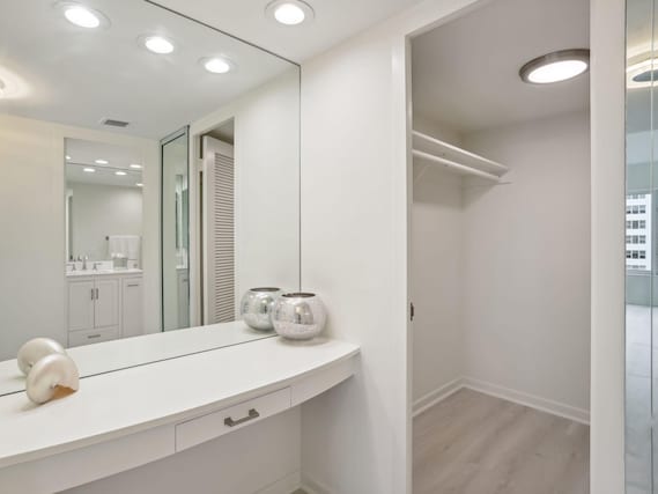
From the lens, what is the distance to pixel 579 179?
284cm

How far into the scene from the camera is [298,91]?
2115 millimetres

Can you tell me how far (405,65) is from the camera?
5.30ft

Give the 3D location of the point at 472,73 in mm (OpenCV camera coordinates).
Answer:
(883, -1074, 2257)

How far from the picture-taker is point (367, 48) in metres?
1.76

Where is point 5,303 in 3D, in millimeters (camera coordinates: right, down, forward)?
(-1172, 205, 1242)

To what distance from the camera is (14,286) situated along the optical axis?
1270mm

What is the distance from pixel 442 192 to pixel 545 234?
879mm

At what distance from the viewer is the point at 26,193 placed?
1289 mm

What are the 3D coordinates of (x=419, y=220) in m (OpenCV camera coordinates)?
(0.72, -0.21, 2.92)

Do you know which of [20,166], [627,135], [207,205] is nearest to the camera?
[627,135]

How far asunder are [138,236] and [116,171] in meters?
0.30

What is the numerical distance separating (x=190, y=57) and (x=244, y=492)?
218 centimetres

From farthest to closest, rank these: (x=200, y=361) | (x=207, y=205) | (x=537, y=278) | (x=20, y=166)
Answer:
(x=537, y=278) > (x=207, y=205) > (x=200, y=361) > (x=20, y=166)

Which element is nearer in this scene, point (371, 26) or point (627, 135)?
point (627, 135)

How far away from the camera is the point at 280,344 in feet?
6.08

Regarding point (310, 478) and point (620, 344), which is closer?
point (620, 344)

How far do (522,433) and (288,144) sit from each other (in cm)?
256

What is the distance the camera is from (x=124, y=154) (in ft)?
5.24

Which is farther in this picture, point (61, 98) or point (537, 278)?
point (537, 278)

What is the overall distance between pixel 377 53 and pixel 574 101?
182cm

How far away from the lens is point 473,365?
3.37 meters

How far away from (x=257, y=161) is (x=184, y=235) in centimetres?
64
